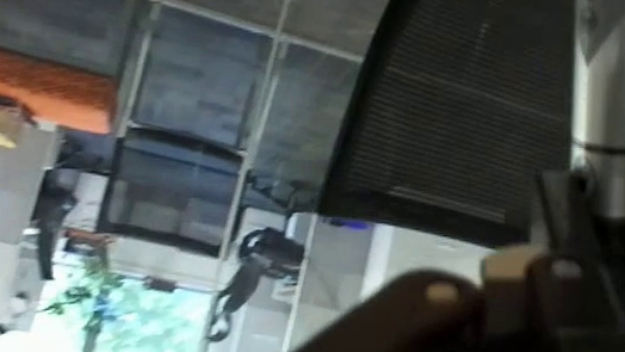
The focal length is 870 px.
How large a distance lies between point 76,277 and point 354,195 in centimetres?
441.7

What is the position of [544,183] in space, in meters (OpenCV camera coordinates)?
(0.043, 0.001, 0.159)

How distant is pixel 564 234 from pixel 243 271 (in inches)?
192.20

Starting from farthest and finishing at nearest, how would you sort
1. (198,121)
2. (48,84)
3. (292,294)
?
(292,294) → (198,121) → (48,84)

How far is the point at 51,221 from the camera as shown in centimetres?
511.6

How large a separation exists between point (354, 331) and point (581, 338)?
29mm

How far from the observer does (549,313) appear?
0.113 meters

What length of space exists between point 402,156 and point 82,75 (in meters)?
2.896

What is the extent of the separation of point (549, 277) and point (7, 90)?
147.90 inches

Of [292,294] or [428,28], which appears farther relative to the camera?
[292,294]

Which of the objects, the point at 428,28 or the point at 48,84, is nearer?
the point at 428,28

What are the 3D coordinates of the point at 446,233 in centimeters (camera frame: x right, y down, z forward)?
(16.8, 7.2, 108.7)

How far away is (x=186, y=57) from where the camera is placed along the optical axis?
4.058 m

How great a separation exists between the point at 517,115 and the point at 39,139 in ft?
13.446

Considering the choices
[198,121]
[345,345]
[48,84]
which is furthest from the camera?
[198,121]

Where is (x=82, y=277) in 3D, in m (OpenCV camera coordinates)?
(-1.259, 0.562, 5.220)

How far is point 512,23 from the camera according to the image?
1.045 meters

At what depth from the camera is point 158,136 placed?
4.007m

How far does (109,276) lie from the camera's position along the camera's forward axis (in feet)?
17.154

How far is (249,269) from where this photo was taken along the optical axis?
497.5cm

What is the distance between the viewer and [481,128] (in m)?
1.060

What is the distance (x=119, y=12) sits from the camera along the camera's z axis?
3797 mm

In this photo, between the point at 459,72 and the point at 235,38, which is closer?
the point at 459,72
